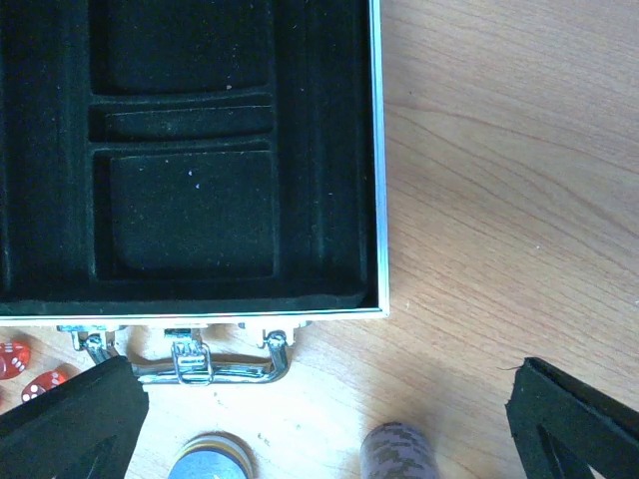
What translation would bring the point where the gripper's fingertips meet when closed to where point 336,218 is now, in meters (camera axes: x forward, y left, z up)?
(0.111, -0.008, 0.045)

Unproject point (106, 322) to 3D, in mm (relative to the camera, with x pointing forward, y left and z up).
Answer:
(191, 105, -41)

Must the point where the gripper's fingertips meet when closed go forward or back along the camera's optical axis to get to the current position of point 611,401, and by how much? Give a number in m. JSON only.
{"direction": "back", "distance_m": 0.029}

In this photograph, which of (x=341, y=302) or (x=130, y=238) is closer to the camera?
(x=341, y=302)

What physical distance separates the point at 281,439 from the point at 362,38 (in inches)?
8.73

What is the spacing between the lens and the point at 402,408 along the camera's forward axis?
21.4 cm

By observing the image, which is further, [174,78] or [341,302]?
[174,78]

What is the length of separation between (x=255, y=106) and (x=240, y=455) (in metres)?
0.19

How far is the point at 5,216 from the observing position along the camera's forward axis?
0.20m

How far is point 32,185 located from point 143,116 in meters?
0.07

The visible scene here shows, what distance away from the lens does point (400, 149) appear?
21.2 centimetres

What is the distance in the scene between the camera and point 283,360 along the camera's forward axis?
0.652 ft

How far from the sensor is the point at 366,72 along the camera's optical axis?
0.20m

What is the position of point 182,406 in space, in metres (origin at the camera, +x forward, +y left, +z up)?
(0.221, 0.079, -0.096)

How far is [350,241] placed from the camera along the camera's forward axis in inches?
8.02

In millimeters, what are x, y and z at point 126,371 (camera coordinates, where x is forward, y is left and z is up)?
(86, 43, -30)

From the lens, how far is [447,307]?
211 millimetres

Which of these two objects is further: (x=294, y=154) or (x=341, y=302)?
(x=294, y=154)

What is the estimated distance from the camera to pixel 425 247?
212mm

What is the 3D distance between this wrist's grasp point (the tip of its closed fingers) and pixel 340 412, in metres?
0.14

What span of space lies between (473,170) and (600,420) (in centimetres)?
16.6

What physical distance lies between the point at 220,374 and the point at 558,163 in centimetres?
21.4

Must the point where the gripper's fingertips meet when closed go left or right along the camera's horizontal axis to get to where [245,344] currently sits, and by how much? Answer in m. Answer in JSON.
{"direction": "left", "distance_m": 0.043}

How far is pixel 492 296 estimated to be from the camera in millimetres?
210

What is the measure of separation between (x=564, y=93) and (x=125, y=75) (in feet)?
0.78
